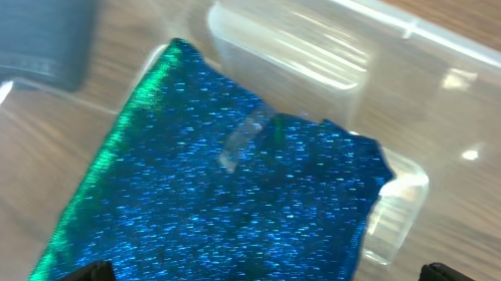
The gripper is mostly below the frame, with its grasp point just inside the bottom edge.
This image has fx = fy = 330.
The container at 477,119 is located 225 millimeters from the end effector's fingertips.
